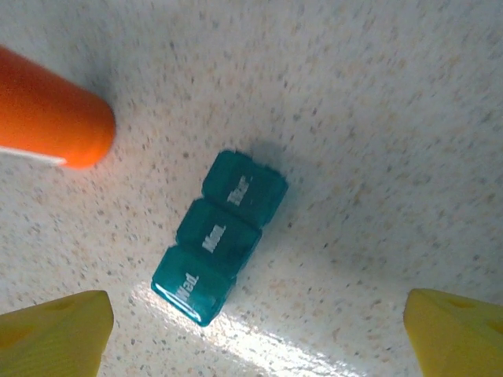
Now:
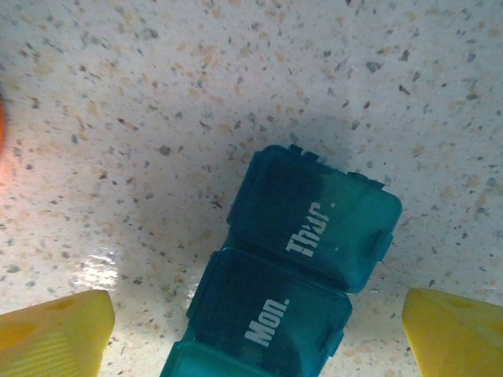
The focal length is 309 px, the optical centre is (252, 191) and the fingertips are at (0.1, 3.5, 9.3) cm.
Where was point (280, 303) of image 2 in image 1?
[221, 227]
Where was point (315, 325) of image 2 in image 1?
[239, 247]
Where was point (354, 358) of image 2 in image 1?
[276, 290]
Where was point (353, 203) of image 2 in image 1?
[262, 178]
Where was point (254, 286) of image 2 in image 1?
[209, 221]
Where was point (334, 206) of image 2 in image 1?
[252, 179]
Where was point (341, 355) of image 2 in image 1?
[268, 287]
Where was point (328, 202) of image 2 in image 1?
[249, 176]
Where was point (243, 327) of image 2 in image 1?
[201, 239]
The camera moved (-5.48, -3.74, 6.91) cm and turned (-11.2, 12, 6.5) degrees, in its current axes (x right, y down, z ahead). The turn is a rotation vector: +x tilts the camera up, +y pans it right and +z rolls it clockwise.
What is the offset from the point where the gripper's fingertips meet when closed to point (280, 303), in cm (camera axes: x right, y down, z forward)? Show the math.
In image 1: (221, 227)
Lens distortion: small
Corrected for the turn = (221, 227) rotated by (11.2, -12, -6.5) degrees = (155, 174)
Disparity in y = 174 - 303 = -129 px
Pixels from centre = 174 - 191 = -17 px
Depth = (focal length × move down - pixels from centre × move ahead) / disparity = (309 × (-3.74) - (-17) × 6.91) / (-129) = (-1155.66 - (-117.47)) / (-129) = -1038.19 / (-129) = 8.0 cm
Right of the camera = (x - centre x) × depth / focal length = (280 - 252) × 8.0 / 309 = 0.7 cm
Down from the camera = (y - centre y) × depth / focal length = (303 - 191) × 8.0 / 309 = 2.9 cm
Offset = (right, down, depth) - fingertips = (0.7, 2.9, 8.0) - (0.1, 3.5, 9.3) = (0.6, -0.6, -1.3) cm
Between the fingers? maybe
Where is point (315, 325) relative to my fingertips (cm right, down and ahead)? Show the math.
In image 1: (239, 247)
Lens distortion: small
Corrected for the turn = (239, 247) rotated by (11.2, -12, -6.5) degrees = (176, 191)
Disparity in x = 176 - 315 = -139 px
Pixels from centre = 176 - 252 = -76 px
Depth = (focal length × move right - pixels from centre × move ahead) / disparity = (309 × (-5.48) - (-76) × 6.91) / (-139) = (-1693.32 - (-525.16)) / (-139) = -1168.16 / (-139) = 8.4 cm
Right of the camera = (x - centre x) × depth / focal length = (315 - 252) × 8.4 / 309 = 1.7 cm
Down from the camera = (y - centre y) × depth / focal length = (325 - 191) × 8.4 / 309 = 3.6 cm
Offset = (right, down, depth) - fingertips = (1.7, 3.6, 8.4) - (0.1, 3.5, 9.3) = (1.6, 0.1, -0.9) cm
Between the fingers? yes
